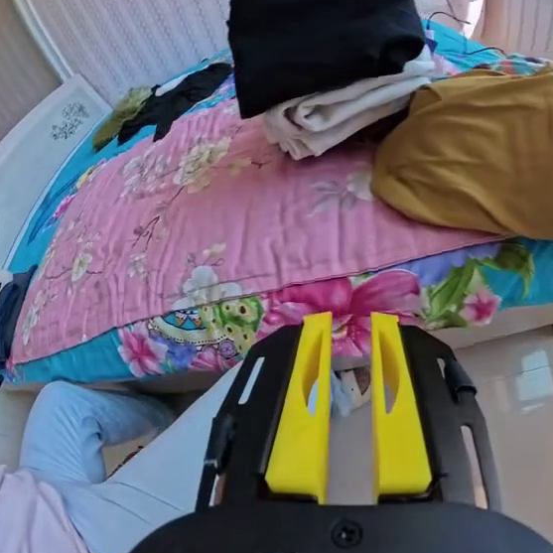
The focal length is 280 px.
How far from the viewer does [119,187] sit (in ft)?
2.552

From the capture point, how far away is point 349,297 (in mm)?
341

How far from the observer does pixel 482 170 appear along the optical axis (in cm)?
25.7

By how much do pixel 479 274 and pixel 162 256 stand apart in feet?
1.634

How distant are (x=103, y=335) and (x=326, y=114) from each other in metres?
0.522

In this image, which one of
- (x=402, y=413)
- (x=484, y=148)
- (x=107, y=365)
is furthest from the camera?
(x=107, y=365)

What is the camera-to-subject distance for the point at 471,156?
26.2 cm

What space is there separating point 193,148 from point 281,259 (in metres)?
0.503

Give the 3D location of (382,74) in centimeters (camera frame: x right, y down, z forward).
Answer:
(11.3, -25.6, 28.3)

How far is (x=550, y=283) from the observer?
0.846 ft

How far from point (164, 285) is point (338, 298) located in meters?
0.283

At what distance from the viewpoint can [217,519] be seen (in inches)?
1.71

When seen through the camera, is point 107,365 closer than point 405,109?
No

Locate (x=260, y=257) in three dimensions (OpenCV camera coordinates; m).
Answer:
(-0.023, -0.027, 0.398)

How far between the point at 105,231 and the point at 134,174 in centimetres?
23.4

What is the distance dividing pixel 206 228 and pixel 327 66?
30.6cm

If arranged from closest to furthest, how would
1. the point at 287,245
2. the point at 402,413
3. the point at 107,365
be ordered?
the point at 402,413 < the point at 287,245 < the point at 107,365

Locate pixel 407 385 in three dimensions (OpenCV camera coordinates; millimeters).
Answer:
(38, 32, 71)

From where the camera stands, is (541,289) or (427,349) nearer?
(427,349)

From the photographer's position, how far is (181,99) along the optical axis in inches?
39.33

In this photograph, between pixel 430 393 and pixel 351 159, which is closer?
pixel 430 393

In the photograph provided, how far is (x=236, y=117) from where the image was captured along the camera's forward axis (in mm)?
692

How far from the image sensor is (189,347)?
43.4 cm
